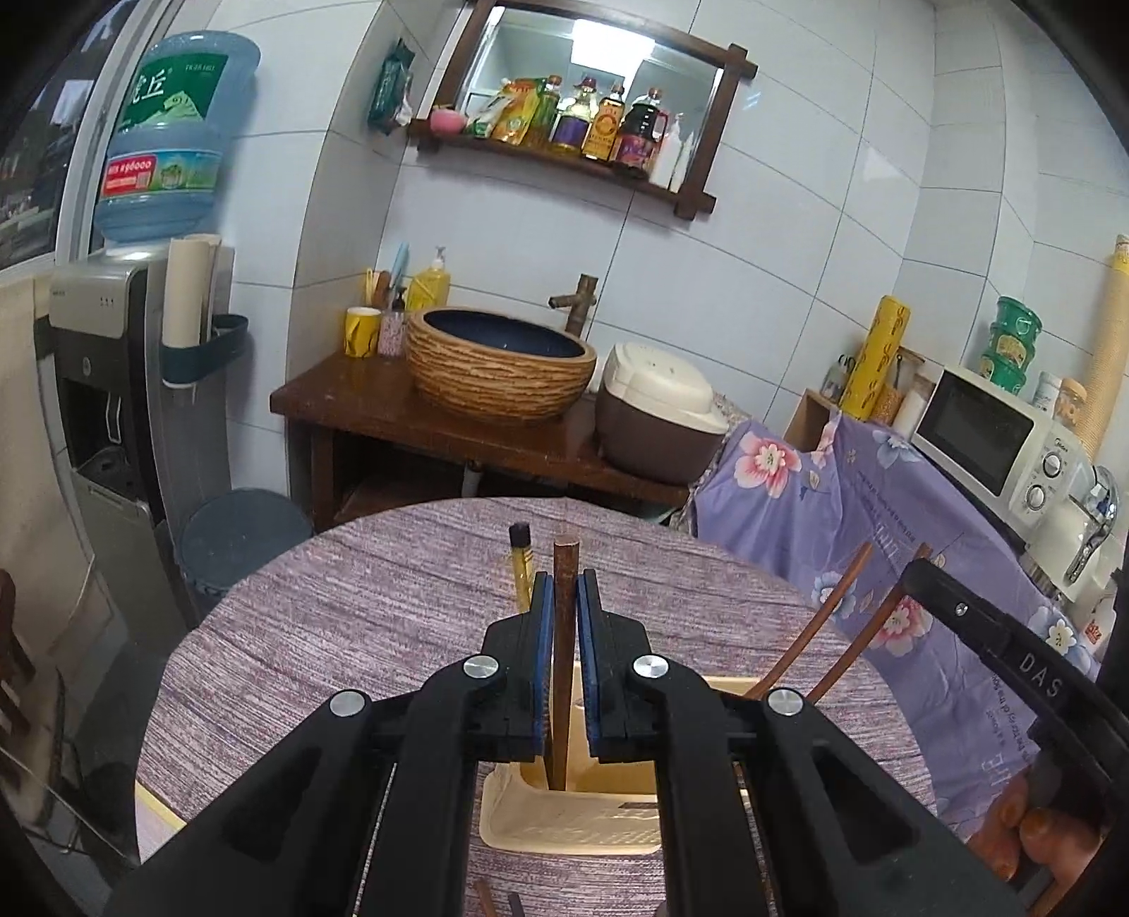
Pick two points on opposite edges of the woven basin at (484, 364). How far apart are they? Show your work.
Actual size ≈ 33.5 cm
Opposite edges: (408, 349), (587, 385)
Size in the image = √((587 - 408)² + (385 - 349)²) = 183 px
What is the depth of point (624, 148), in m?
0.754
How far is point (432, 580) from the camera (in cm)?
40.8
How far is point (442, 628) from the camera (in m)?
0.362
